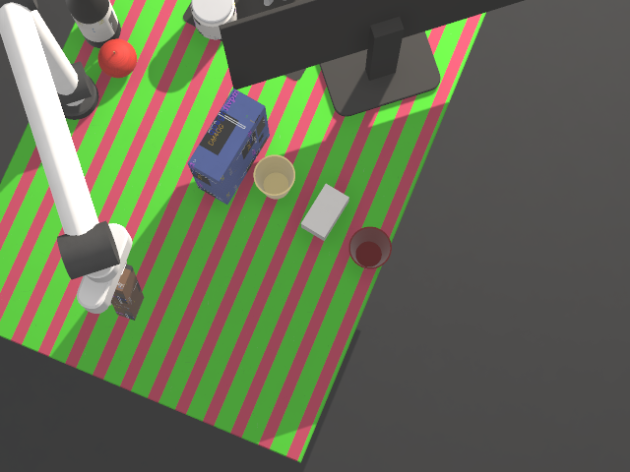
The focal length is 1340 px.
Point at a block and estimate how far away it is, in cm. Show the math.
Pixel: (325, 211)
Endpoints: (311, 233), (338, 191)
Apparent size = sqrt((338 - 311)^2 + (233 - 191)^2) = 50 px
Real size: about 9.7 cm
Depth = focal length * real size / apparent size = 1340 * 9.7 / 50 = 260.0 cm
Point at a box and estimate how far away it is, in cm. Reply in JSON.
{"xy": [229, 147], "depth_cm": 240.1}
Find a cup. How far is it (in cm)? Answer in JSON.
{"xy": [370, 248], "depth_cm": 259.2}
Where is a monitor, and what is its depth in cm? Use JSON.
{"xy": [344, 34], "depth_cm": 238.8}
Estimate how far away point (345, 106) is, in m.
2.63
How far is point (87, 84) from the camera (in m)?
2.54
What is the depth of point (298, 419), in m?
2.54
